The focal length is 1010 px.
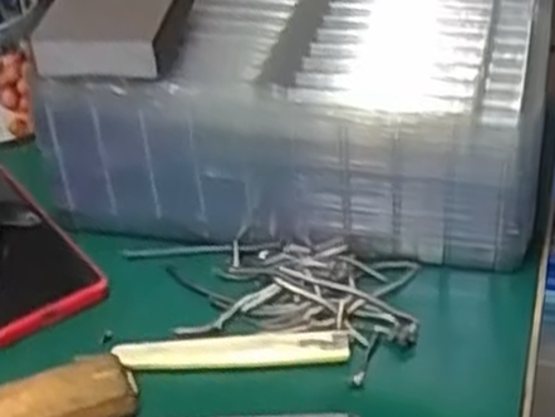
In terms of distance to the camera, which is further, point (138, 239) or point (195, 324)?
point (138, 239)

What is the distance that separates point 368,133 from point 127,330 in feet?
0.561

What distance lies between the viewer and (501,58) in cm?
56.0

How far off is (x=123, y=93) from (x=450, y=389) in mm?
253

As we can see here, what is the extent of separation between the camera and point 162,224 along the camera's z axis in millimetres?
589

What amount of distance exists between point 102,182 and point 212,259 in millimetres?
76

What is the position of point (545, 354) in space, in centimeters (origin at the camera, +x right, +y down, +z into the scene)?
(23.1, 12.6, 86.1)

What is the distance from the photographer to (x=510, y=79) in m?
0.544

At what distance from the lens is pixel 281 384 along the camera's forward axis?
1.703 feet

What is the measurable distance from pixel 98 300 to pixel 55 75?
0.126 m

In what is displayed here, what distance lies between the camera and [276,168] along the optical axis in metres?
0.548

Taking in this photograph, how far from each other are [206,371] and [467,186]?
0.547 feet

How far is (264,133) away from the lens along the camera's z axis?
1.756 feet

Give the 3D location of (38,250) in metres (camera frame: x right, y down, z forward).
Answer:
(-0.172, 0.030, 0.732)

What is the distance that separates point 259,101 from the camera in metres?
0.531

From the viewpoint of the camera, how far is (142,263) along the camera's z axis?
57.9cm

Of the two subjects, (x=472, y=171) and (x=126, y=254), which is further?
(x=126, y=254)

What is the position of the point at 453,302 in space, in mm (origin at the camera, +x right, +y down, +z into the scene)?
(99, 52, 561)

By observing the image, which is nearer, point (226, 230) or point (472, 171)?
point (472, 171)

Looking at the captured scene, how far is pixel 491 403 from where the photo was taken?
1.952 ft

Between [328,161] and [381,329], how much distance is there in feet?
0.306
